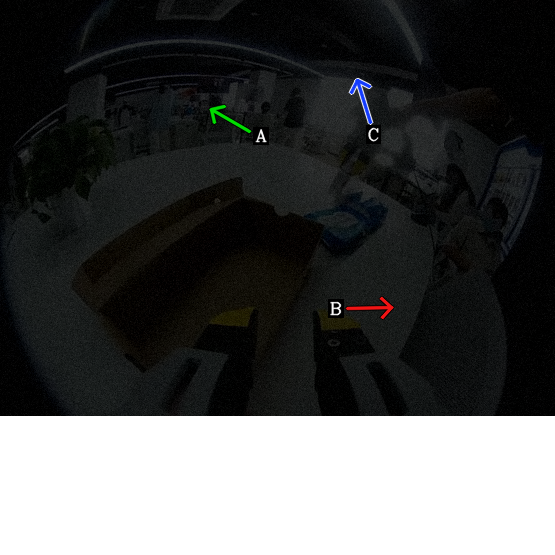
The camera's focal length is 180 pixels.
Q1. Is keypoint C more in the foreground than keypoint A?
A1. no

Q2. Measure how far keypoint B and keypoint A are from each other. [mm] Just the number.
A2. 2885

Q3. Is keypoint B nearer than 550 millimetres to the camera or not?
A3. yes

